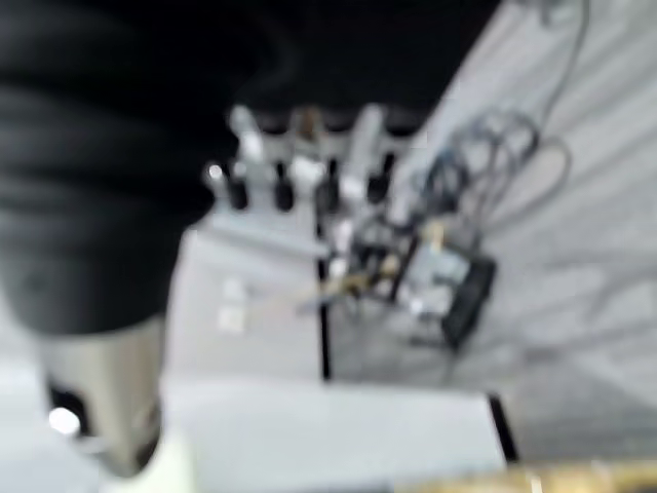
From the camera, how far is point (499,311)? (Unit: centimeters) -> 70.0 centimeters
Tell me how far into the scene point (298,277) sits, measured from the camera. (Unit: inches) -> 57.7 inches
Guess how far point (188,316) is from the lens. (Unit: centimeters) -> 118.6 centimeters
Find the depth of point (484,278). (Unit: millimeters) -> 716 millimeters
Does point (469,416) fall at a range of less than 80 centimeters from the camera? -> yes
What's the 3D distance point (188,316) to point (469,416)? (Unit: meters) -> 0.955 meters
